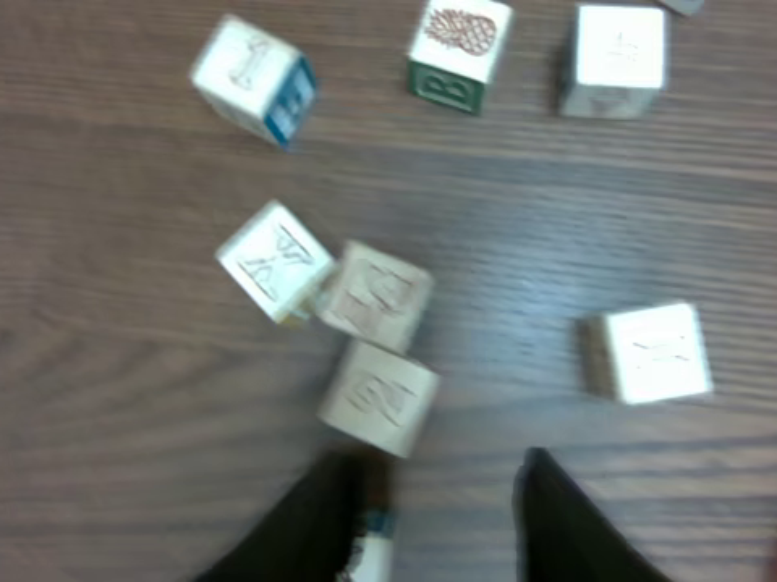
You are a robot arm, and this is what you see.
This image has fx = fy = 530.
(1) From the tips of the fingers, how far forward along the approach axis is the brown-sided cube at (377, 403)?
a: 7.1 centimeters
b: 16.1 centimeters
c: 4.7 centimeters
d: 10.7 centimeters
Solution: a
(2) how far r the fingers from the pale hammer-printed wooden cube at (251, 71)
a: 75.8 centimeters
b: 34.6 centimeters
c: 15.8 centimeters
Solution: c
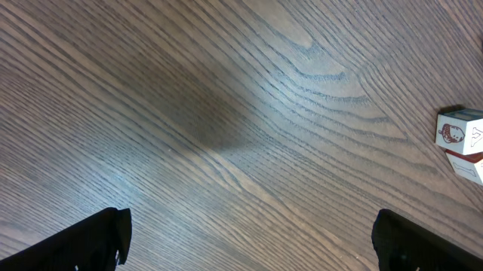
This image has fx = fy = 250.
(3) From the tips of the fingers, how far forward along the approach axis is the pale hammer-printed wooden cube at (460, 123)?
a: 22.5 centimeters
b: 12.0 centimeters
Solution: b
